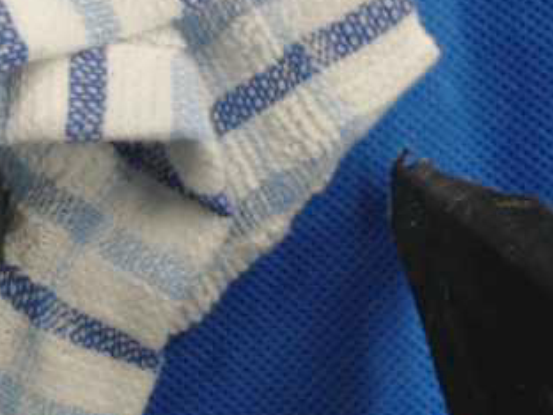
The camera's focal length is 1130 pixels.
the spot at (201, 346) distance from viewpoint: 19 centimeters.
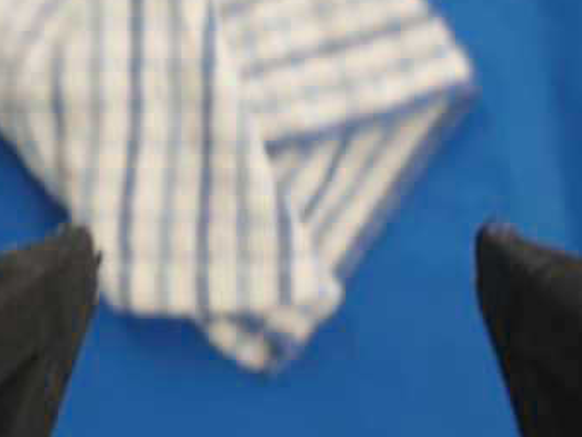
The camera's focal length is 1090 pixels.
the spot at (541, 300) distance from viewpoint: 13 centimeters.
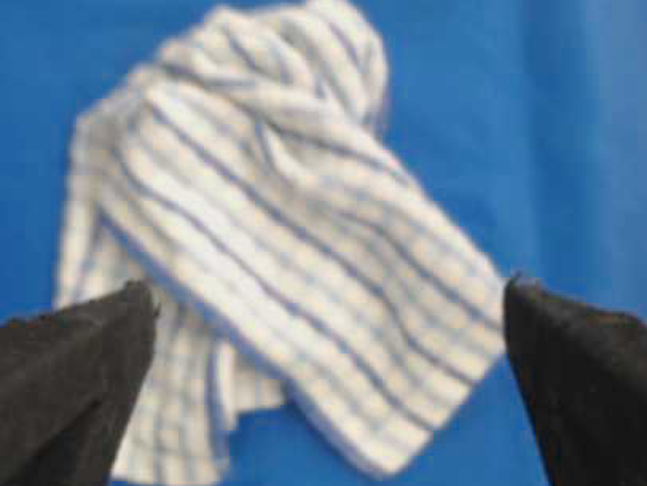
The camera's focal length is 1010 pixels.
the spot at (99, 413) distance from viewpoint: 14 centimeters.
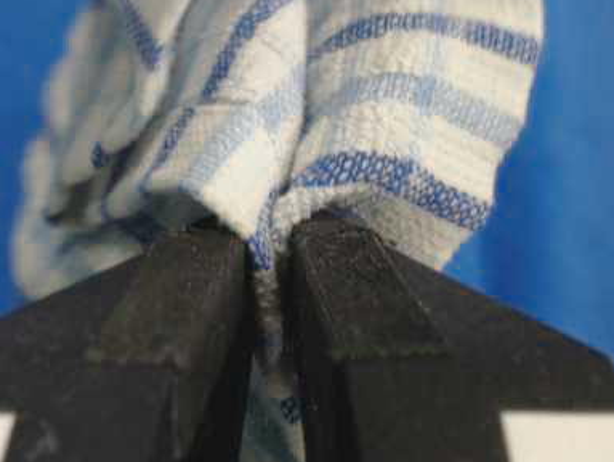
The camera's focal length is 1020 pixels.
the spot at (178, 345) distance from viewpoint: 10 centimeters.
